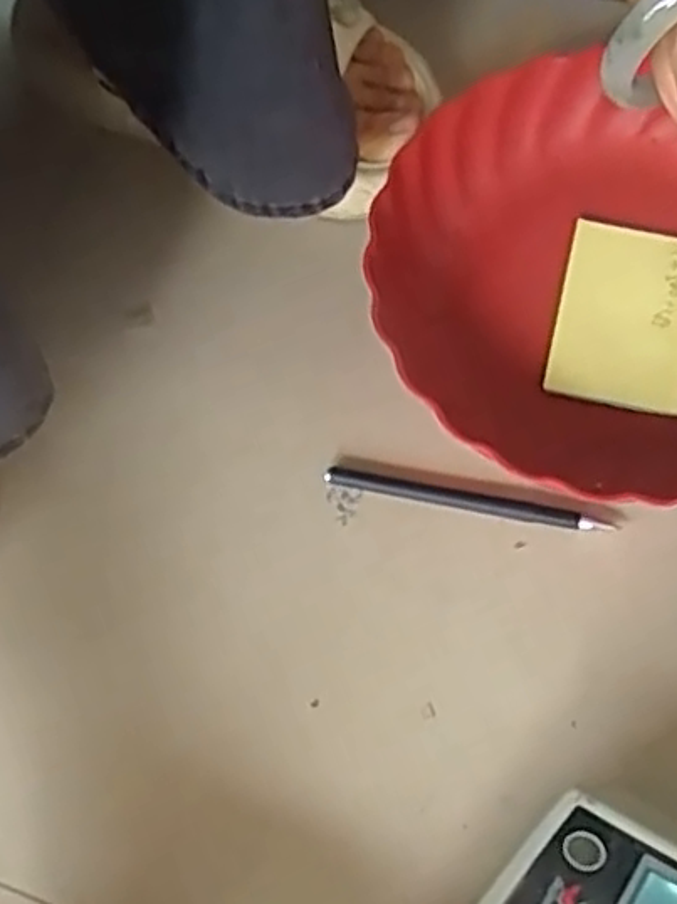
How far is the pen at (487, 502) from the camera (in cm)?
45.9
